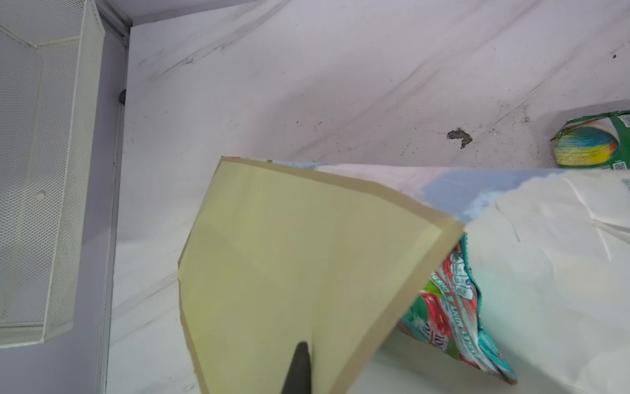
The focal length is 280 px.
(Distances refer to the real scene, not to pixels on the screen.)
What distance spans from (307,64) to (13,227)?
0.424 meters

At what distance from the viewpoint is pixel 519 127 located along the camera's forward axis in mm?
387

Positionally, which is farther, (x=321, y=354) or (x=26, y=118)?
(x=26, y=118)

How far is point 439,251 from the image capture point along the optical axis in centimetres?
6.7

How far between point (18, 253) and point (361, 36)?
522 mm

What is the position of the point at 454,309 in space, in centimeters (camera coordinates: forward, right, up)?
(20.9, 10.2, -7.7)

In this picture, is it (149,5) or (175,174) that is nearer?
(175,174)

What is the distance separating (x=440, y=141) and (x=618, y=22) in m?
0.287

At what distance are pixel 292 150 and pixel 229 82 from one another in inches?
6.20

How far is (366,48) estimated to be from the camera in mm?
443

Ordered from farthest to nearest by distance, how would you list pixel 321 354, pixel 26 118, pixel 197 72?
1. pixel 197 72
2. pixel 26 118
3. pixel 321 354

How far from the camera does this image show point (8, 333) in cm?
26.2

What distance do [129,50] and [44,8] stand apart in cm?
21.2

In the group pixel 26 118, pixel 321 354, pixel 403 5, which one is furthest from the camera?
pixel 403 5

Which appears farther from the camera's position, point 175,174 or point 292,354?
point 175,174

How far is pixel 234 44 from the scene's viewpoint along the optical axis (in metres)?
0.481

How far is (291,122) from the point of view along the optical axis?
1.437ft

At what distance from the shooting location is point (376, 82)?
430 millimetres

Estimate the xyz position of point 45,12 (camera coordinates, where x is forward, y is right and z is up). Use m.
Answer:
(0.314, -0.298, 0.191)

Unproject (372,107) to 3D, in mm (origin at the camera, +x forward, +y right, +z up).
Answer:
(424, 85, 125)

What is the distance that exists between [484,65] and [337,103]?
217 mm

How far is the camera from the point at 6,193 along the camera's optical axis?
0.319 m

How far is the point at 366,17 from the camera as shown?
0.454 meters
